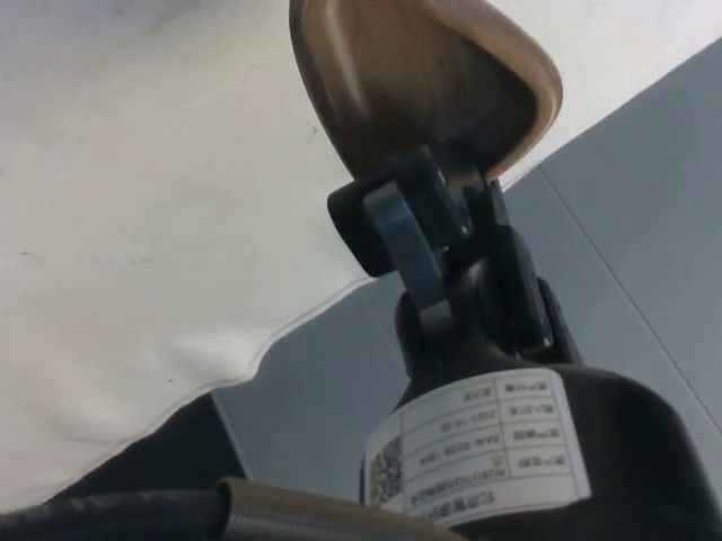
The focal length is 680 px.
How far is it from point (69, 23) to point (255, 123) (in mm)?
116

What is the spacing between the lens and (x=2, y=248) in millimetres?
337

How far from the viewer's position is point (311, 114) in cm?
36.6

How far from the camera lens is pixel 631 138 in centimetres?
74.6

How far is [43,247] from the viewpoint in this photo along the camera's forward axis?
352 millimetres

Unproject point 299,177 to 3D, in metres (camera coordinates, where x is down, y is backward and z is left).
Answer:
(-0.064, -0.418, 0.039)

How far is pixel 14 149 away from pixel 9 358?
204mm

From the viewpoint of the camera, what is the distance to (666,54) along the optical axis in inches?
21.06

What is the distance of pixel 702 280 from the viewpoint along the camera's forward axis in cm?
73.3

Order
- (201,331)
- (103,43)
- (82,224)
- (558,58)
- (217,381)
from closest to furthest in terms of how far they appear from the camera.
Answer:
(103,43) → (82,224) → (558,58) → (201,331) → (217,381)

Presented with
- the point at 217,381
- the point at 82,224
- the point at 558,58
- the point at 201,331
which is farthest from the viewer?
the point at 217,381

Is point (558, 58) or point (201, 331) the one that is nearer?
point (558, 58)

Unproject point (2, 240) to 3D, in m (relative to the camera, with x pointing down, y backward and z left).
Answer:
(-0.020, -0.332, 0.173)

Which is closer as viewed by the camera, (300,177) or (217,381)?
(300,177)

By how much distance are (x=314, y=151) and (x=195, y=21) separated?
13.6cm

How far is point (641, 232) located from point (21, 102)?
0.649m

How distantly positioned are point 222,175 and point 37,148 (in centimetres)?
10.5

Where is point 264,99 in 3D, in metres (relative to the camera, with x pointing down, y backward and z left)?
(-0.089, -0.335, 0.048)

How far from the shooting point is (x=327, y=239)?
0.524 m

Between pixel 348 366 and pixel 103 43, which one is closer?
pixel 103 43

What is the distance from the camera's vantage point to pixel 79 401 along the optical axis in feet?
1.854

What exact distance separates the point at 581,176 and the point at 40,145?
60.7 cm

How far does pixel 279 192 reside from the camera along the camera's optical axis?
422 millimetres
